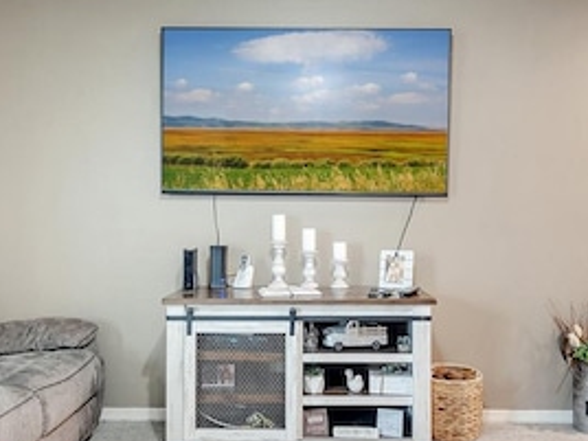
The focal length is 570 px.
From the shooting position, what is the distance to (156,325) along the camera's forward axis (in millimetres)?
3562

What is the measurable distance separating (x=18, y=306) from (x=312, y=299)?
1911mm

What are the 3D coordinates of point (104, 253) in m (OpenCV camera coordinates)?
(-1.17, 0.20, 3.59)

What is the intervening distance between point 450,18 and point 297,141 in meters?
1.21

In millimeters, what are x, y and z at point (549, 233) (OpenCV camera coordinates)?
(1580, 77, 3486)

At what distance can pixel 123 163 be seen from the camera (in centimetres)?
357

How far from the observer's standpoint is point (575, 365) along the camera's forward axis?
330 centimetres

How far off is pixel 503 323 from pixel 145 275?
222cm

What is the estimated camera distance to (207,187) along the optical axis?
11.6ft

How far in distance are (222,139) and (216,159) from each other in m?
0.13

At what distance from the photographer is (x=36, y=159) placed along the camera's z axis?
3585 mm

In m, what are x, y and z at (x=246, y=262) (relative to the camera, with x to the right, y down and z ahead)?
(-0.27, 0.24, 3.35)

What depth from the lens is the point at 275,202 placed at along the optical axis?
3543 mm

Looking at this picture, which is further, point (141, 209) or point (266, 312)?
point (141, 209)

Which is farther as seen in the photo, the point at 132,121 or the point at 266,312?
the point at 132,121

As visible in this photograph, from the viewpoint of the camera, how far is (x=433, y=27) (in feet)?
11.3

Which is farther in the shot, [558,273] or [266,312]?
[558,273]

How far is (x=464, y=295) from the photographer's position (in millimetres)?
3506

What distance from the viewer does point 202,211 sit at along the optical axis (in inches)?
140

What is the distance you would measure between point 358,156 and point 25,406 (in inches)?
86.1

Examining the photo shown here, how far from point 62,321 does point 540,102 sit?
10.3 ft
